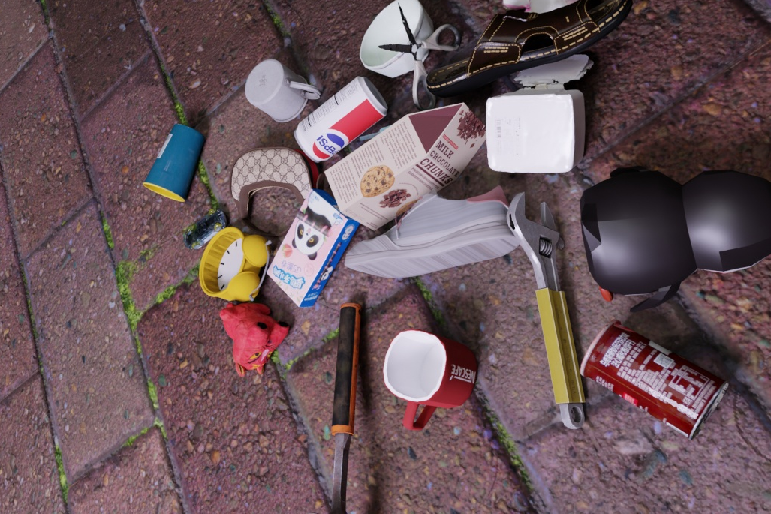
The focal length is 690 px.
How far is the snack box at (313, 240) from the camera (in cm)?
100.5
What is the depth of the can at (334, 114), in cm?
102.7
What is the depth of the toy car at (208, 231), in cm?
115.8
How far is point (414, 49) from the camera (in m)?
0.94
